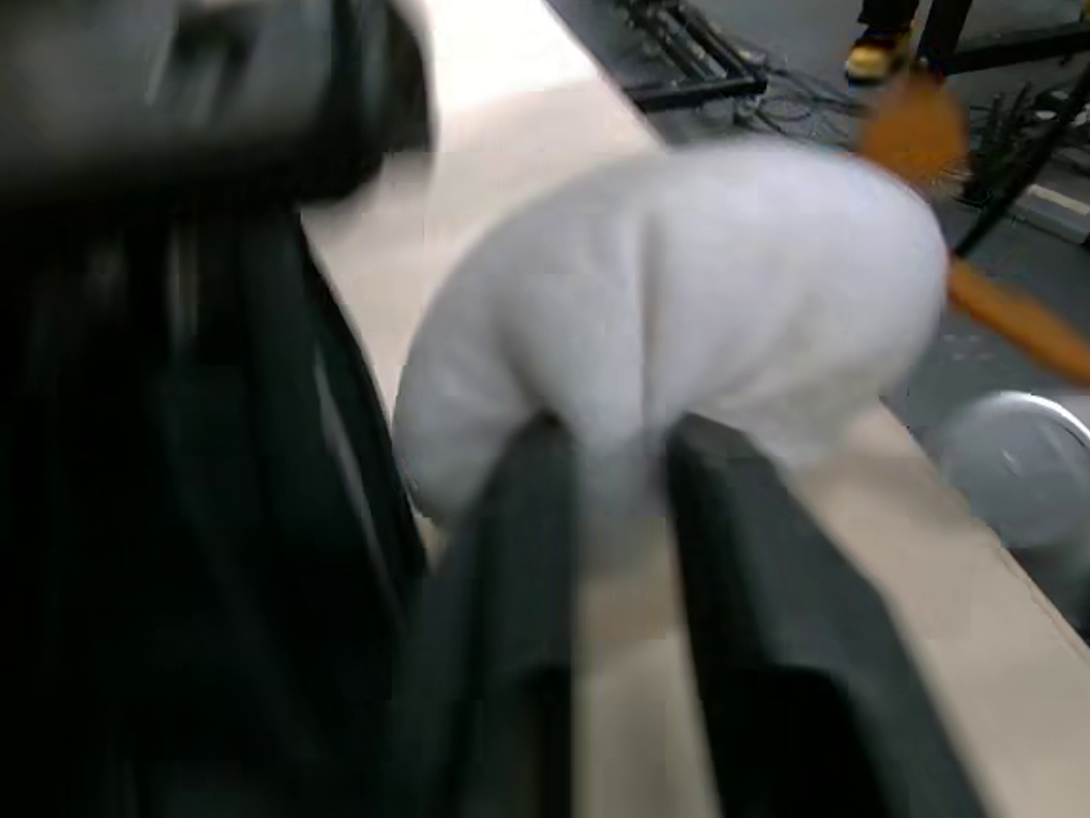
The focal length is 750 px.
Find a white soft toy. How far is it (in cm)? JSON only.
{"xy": [754, 284], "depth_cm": 9.4}
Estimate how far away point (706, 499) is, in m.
0.075
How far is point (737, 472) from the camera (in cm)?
7.8
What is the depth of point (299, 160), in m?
0.076
